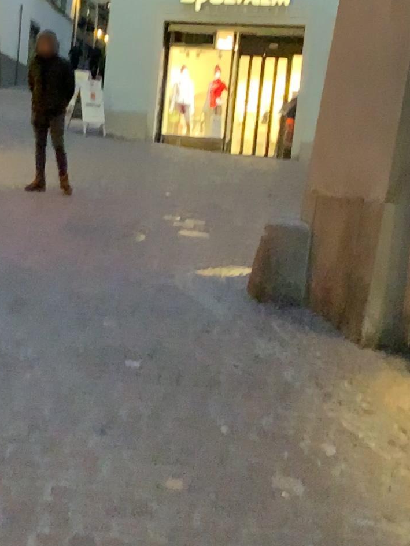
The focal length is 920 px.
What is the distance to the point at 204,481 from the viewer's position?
3.19 m

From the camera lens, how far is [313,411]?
4.10 meters

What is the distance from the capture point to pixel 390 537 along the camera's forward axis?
3.01 m

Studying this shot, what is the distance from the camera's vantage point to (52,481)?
117 inches

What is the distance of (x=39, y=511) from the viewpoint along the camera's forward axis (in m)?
2.74

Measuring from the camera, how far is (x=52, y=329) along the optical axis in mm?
4734
